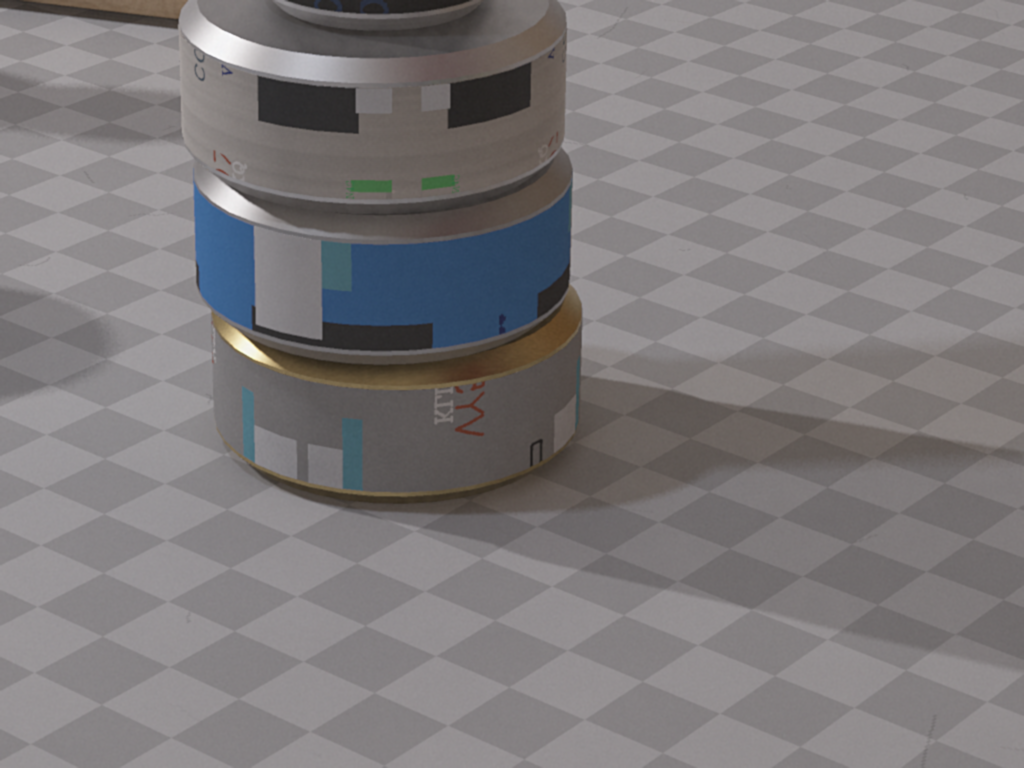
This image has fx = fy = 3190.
The camera is separated from the can at (x=372, y=104) by 66.4 cm.
Depth-wise, pixel (x=145, y=167) exceeds pixel (x=217, y=426) by 15.9 cm.
Pixel (x=548, y=355) has a depth from the camera of 70.9 cm.
In camera coordinates, pixel (x=391, y=422) has a depth of 69.7 cm.
From where the picture was taken, pixel (x=274, y=55) is about 66.8 cm away.
From the viewpoint of this photo, pixel (x=314, y=416) is 70.0 cm away.
As far as I can tell, pixel (x=309, y=299) is 68.5 cm from the camera.
